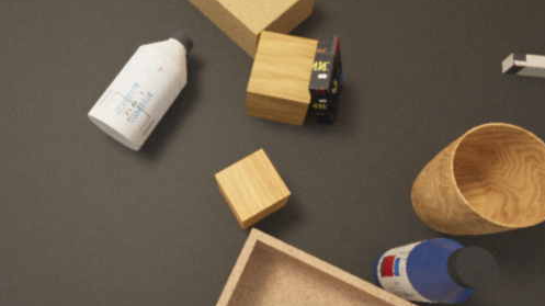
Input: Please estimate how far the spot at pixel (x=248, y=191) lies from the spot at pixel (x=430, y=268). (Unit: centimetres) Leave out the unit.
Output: 17.7
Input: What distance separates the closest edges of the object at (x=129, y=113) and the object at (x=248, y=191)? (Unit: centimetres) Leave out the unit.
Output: 9.9
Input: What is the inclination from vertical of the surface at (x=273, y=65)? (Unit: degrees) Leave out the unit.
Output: 90
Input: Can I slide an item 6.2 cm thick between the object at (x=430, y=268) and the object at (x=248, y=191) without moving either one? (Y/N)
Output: Y.
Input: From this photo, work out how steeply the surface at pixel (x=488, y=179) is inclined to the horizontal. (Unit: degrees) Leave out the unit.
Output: 81
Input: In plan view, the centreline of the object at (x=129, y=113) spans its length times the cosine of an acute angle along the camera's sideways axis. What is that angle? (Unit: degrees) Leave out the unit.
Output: 60
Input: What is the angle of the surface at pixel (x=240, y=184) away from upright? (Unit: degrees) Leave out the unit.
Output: 90
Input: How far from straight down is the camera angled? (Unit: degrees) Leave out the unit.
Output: 20
